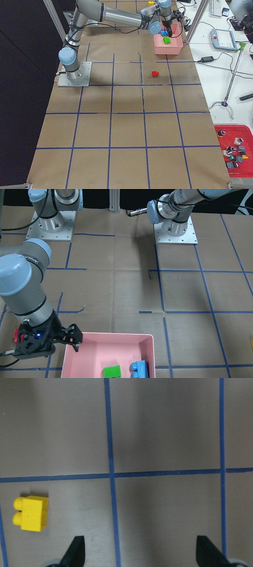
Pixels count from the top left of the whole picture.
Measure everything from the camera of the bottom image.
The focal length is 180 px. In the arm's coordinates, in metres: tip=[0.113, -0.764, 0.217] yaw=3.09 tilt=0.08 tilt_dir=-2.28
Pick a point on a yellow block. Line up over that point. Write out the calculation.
Yellow block: at (31, 513)
Going straight down, the gripper lands at: (129, 496)
Error right in the image ≈ -0.189 m
Error up in the image ≈ -0.024 m
Image right, in the arm's axes = (cos(yaw), sin(yaw)) = (cos(3.09), sin(3.09)) = (-0.999, 0.052)
Image up, in the arm's axes = (-sin(yaw), cos(yaw)) = (-0.052, -0.999)
Move = error right × image right + error up × image up = -0.189 × (-0.999, 0.052) + (-0.024) × (-0.052, -0.999) = (0.190, 0.014) m
Goal = tip + move = (0.113, -0.764) + (0.190, 0.014) = (0.303, -0.750) m
Length of the move = √(0.190² + 0.014²) = 0.191 m
Lined up to begin with (within 0.02 m)? 0.191 ≥ 0.02, so no
